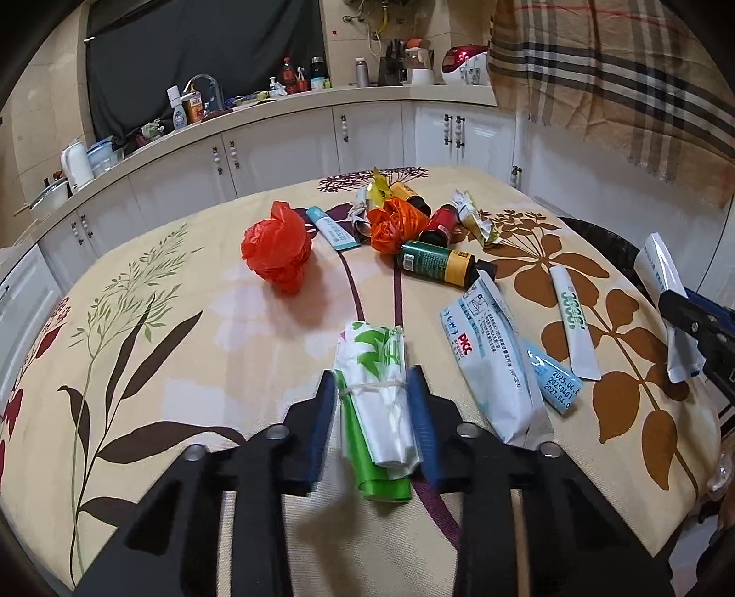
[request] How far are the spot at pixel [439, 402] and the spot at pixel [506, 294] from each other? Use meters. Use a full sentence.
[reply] Measured point to point, the spot at pixel [439, 402] and the spot at pixel [506, 294] are 0.124 m apart.
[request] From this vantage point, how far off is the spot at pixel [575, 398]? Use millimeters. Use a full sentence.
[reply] The spot at pixel [575, 398] has a depth from the camera of 121 mm.
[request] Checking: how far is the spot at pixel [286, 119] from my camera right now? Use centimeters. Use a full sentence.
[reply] The spot at pixel [286, 119] is at a depth of 86.9 cm.
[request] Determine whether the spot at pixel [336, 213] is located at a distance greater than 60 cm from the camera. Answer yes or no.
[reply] no
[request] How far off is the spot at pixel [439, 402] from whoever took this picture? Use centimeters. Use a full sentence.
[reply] The distance from the camera to the spot at pixel [439, 402] is 9.5 cm.
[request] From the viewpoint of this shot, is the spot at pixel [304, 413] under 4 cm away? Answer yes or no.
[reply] no
